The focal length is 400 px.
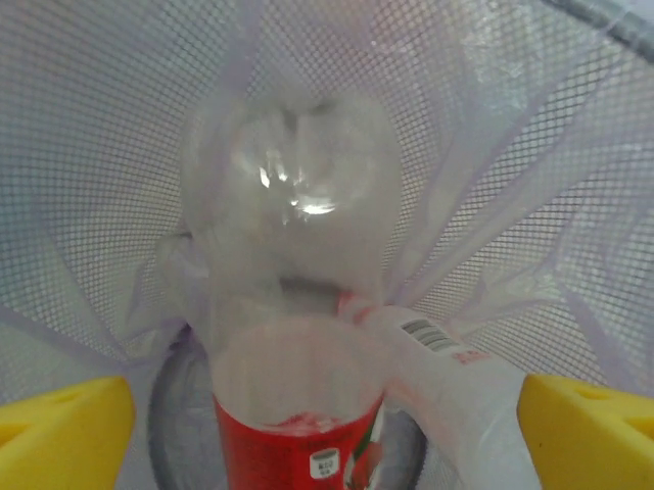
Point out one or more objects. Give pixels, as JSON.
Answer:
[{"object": "bag-lined mesh bin", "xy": [93, 153]}]

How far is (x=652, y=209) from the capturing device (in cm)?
13.8

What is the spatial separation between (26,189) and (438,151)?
0.546ft

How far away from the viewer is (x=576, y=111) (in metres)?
0.145

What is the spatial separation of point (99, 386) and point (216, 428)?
0.256 m

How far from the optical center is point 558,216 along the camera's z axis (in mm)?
171

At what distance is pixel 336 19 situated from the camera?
0.150 m

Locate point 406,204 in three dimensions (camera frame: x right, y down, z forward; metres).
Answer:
(0.047, -0.023, 0.220)

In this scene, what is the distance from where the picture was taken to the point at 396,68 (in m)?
0.164

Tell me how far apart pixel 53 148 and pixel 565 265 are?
20.9cm

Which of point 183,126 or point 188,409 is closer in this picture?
point 183,126

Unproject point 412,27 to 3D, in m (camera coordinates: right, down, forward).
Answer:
(0.034, -0.083, 0.150)

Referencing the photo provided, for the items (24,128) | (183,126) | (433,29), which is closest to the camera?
(24,128)

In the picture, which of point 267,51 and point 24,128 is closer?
point 24,128

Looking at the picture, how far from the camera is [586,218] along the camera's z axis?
161mm

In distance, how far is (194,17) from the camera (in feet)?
0.463

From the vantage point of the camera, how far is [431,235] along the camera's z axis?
0.226 m

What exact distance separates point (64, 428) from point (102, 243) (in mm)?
126
